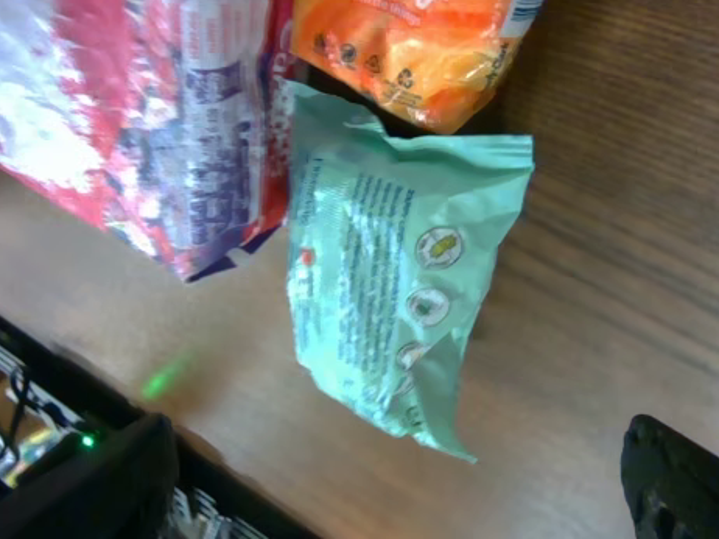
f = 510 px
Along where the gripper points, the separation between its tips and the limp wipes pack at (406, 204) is 5 cm.
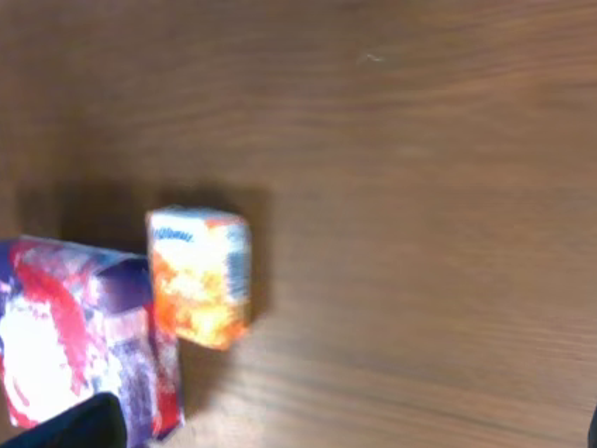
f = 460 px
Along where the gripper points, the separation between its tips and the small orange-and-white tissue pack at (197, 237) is 16 cm.
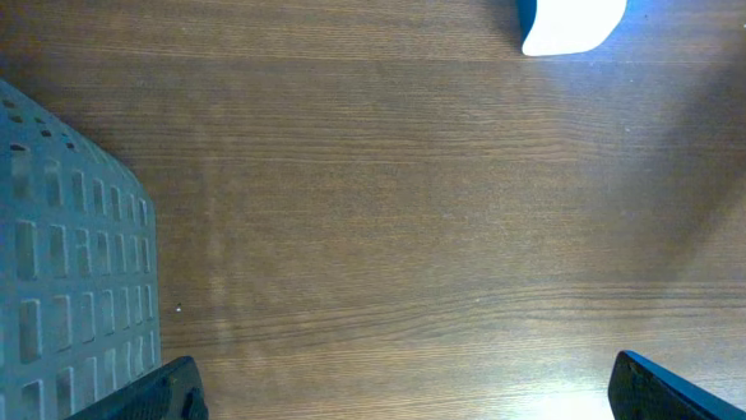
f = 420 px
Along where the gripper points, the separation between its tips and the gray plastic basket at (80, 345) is 11 cm.
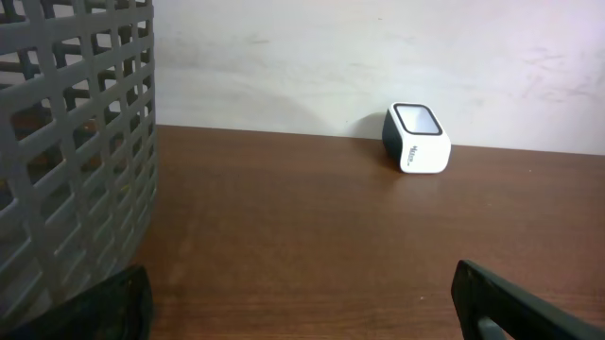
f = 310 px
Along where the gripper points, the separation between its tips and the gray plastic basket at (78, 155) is 9 cm.
